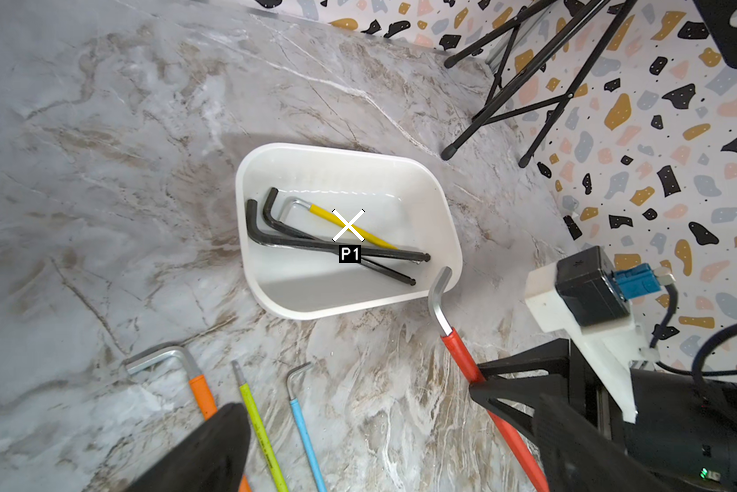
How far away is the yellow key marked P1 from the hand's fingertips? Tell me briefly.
282 mm, roughly.
